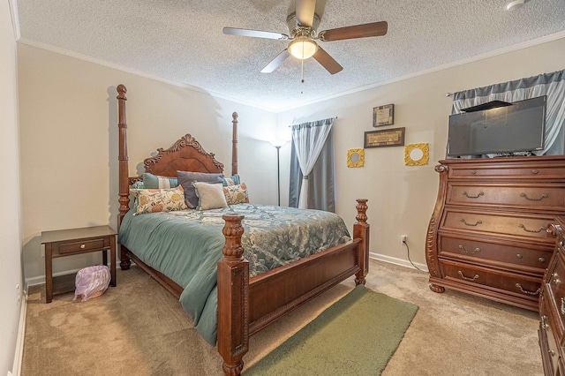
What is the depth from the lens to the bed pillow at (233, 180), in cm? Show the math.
Opposite edges: (222, 182), (240, 179)
True size parallel to the image plane ~ 27.8 cm
Apparent size = sqrt((240 - 222)**2 + (182 - 179)**2) = 18 px
Focal length ~ 250 px
Distance from the camera = focal length * true size / apparent size = 250 * 27.8 / 18 = 386.1 cm
